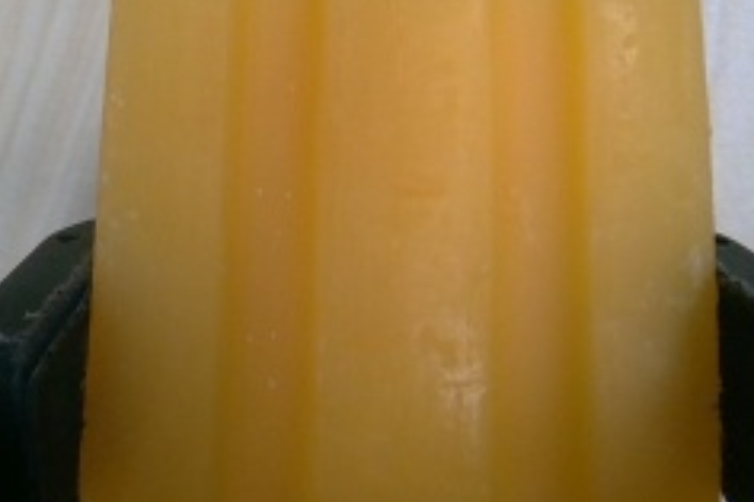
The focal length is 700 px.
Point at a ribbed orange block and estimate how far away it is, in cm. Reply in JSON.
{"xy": [394, 263], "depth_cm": 7.4}
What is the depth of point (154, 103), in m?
0.08
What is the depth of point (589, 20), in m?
0.08
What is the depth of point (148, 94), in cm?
7.8
